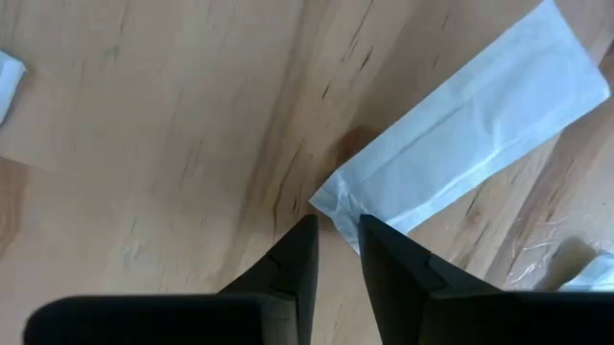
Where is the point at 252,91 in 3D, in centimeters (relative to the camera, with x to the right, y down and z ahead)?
(-2.0, -2.6, 10.1)

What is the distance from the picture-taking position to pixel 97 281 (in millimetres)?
112

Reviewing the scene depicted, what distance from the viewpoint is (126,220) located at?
4.25 inches

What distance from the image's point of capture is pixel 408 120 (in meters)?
0.10

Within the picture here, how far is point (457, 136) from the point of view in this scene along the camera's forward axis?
10.1 cm

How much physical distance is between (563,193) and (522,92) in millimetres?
44

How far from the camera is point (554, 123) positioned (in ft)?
0.33

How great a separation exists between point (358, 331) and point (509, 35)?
11.8 cm

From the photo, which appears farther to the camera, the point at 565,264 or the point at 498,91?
the point at 565,264

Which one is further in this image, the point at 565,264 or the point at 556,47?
the point at 565,264

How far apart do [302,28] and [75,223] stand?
103 millimetres

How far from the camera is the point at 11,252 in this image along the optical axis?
0.357 feet

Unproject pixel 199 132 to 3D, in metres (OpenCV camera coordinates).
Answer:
(-0.038, -0.013, 0.103)

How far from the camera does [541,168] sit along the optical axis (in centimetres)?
11.1

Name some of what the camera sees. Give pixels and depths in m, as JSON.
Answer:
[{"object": "wooden counter", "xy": [144, 115], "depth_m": 0.101}, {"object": "white strip wrapper", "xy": [470, 125], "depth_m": 0.100}]

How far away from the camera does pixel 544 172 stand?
0.364ft

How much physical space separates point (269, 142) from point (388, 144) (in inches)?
1.56
